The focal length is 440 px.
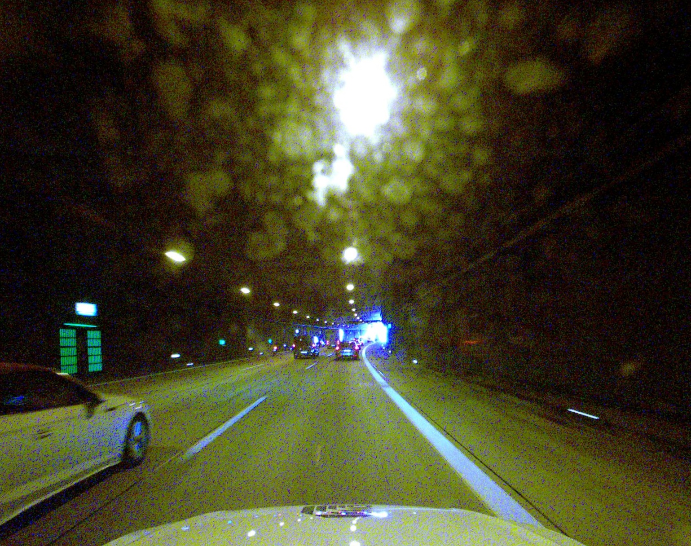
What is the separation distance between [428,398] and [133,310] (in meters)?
17.6

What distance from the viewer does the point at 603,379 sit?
28.4ft

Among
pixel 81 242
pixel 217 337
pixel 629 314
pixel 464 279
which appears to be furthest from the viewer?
pixel 217 337

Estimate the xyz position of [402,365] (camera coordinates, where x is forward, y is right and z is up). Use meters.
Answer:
(24.74, 3.24, -5.30)

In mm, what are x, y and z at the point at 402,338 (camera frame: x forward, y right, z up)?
(42475, 5471, -6379)

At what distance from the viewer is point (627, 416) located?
23.7 feet

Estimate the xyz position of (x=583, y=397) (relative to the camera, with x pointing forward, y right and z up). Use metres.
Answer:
(9.30, 5.13, -2.66)

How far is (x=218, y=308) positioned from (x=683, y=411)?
3445cm

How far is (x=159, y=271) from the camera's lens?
19.8 metres

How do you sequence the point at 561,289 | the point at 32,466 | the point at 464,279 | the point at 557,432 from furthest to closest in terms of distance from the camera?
the point at 464,279 → the point at 561,289 → the point at 557,432 → the point at 32,466

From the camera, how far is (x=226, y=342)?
38258 millimetres

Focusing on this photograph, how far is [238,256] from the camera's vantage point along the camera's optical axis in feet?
58.8

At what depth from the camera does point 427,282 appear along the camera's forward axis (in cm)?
2341

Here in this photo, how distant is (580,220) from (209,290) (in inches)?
894

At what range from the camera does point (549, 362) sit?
10.8 m

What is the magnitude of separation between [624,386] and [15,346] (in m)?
17.3

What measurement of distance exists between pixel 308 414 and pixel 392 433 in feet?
8.15

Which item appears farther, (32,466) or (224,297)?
(224,297)

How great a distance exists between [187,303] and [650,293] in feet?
90.8

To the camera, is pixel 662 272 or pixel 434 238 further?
pixel 434 238

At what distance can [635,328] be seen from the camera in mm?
7757

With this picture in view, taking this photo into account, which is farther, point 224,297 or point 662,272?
point 224,297

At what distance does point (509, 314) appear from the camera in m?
13.4
